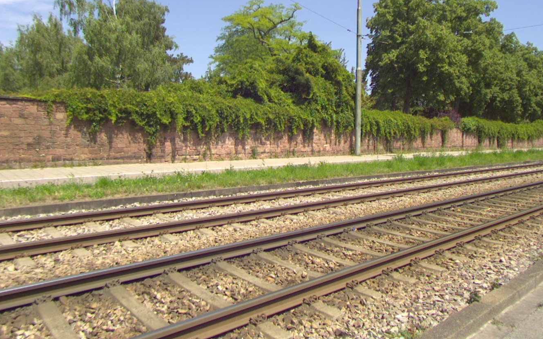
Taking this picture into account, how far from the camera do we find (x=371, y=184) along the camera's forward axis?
493 inches

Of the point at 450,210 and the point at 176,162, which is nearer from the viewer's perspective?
the point at 450,210

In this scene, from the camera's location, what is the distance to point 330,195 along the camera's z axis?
34.5 ft

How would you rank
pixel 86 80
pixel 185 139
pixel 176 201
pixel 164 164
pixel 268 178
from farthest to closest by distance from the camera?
pixel 86 80 > pixel 185 139 > pixel 164 164 > pixel 268 178 > pixel 176 201

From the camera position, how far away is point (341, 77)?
22.2m

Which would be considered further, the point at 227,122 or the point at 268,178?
the point at 227,122

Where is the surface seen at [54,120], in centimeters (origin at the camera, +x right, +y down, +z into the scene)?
(-686, -149, 1245)

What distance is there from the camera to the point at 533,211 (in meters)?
8.38

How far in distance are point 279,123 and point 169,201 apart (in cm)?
1097

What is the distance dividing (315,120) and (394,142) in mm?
8800

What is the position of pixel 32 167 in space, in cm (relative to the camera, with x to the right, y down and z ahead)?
(-733, -4, 1215)

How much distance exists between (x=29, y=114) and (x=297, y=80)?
41.6ft

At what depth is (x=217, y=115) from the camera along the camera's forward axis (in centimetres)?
1655

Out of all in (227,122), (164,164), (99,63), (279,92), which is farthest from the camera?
(99,63)

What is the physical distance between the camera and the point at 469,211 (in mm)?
9022

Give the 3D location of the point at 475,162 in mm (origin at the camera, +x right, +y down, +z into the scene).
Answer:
(9650, -321, 19861)

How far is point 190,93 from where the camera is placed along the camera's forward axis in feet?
54.0

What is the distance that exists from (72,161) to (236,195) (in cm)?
650

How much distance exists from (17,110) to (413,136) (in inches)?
982

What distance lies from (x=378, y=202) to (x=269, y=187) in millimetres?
2825

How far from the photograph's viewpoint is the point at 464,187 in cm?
1271

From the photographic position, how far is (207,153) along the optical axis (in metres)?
16.6

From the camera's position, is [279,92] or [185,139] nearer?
[185,139]
